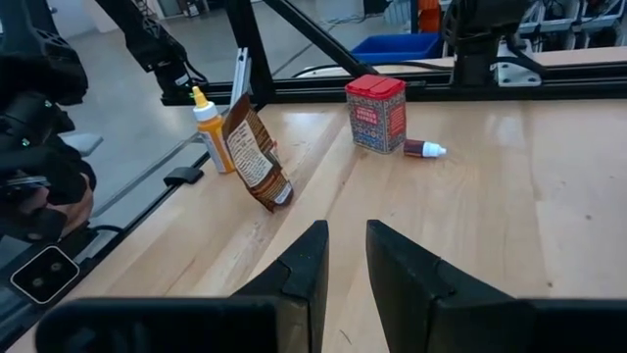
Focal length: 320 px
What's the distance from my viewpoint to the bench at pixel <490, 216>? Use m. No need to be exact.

0.29

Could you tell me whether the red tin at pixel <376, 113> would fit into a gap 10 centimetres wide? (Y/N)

Y

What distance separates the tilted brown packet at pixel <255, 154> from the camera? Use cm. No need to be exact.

33

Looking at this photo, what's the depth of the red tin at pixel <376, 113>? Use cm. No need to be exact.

38

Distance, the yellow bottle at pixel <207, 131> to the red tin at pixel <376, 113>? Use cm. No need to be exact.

21

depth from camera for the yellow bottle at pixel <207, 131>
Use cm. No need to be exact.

41

